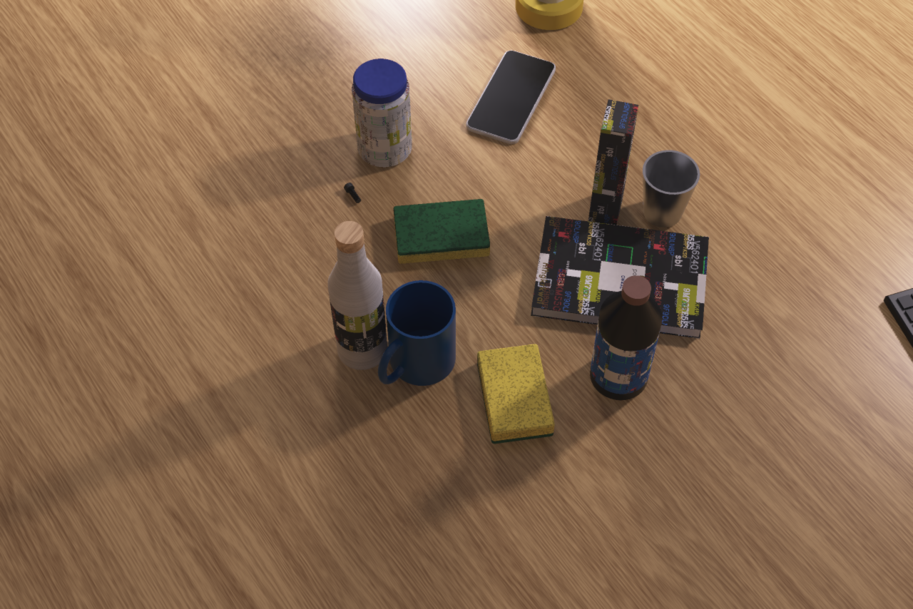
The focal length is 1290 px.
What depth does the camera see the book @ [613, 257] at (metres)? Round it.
1.6
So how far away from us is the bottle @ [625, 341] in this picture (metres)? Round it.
1.4
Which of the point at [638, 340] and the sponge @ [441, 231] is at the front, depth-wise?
point at [638, 340]
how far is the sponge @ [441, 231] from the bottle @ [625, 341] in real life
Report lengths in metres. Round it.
0.3
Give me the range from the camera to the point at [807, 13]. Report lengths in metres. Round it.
1.9
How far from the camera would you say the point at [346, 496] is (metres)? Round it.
1.4
